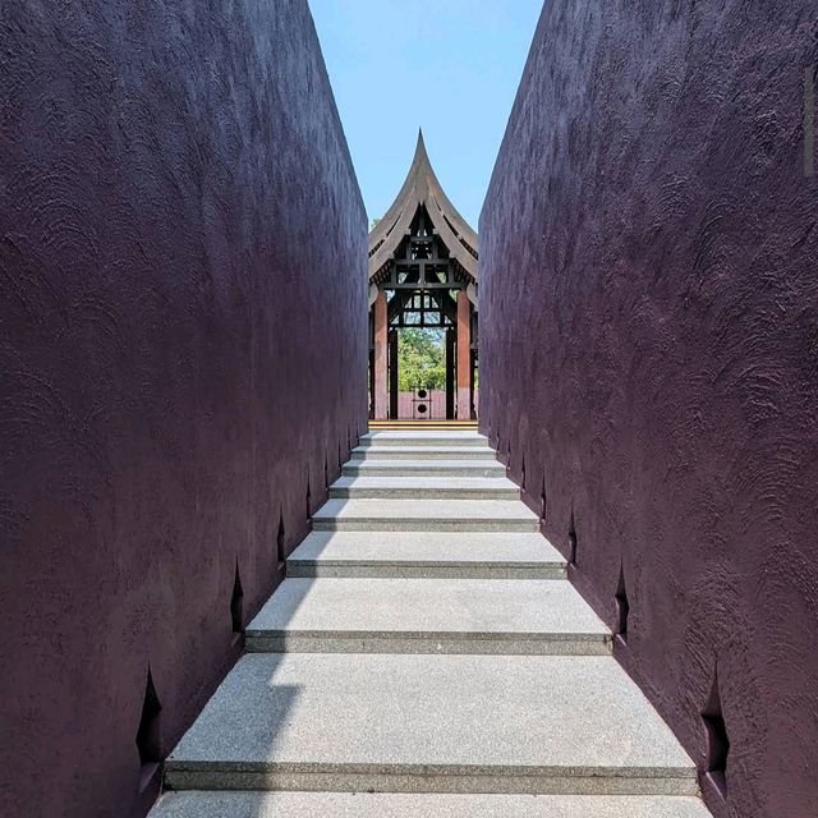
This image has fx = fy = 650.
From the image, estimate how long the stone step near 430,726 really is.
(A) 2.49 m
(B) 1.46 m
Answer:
A
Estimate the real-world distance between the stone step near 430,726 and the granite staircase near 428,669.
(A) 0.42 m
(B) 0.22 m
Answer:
A
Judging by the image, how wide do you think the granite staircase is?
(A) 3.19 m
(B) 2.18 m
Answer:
B
